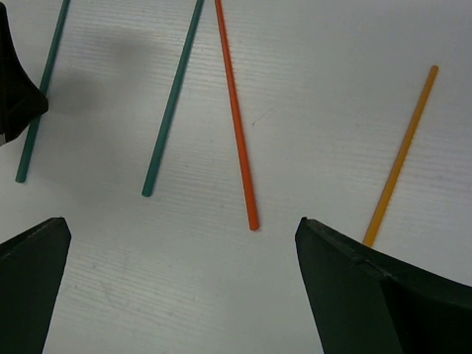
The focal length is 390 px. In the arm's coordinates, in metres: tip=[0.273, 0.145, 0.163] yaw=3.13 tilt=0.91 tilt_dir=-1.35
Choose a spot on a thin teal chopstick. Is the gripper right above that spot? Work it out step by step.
Thin teal chopstick: at (161, 138)
Spot straight below the gripper: (241, 203)
Error right in the picture ~ -0.065 m
Error up in the picture ~ 0.052 m
Picture right, in the arm's axes = (cos(yaw), sin(yaw)) = (cos(3.13), sin(3.13)) = (-1.000, 0.012)
Picture up, in the arm's axes = (-sin(yaw), cos(yaw)) = (-0.012, -1.000)
Move = error right * picture right + error up * picture up = -0.065 * (-1.000, 0.012) + 0.052 * (-0.012, -1.000) = (0.064, -0.053) m
Goal = tip + move = (0.273, 0.145) + (0.064, -0.053) = (0.337, 0.092) m
Distance to move = sqrt(0.064**2 + (-0.053)**2) = 0.083 m
Lined up (within 0.02 m)? 0.083 >= 0.02, so no
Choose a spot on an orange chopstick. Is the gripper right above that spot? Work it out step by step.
Orange chopstick: at (247, 183)
Spot straight below the gripper: (241, 203)
Error right in the picture ~ 0.005 m
Error up in the picture ~ 0.015 m
Picture right, in the arm's axes = (cos(yaw), sin(yaw)) = (cos(3.13), sin(3.13)) = (-1.000, 0.012)
Picture up, in the arm's axes = (-sin(yaw), cos(yaw)) = (-0.012, -1.000)
Move = error right * picture right + error up * picture up = 0.005 * (-1.000, 0.012) + 0.015 * (-0.012, -1.000) = (-0.005, -0.015) m
Goal = tip + move = (0.273, 0.145) + (-0.005, -0.015) = (0.268, 0.130) m
Distance to move = sqrt((-0.005)**2 + (-0.015)**2) = 0.016 m
Lined up (within 0.02 m)? 0.016 < 0.02, so yes
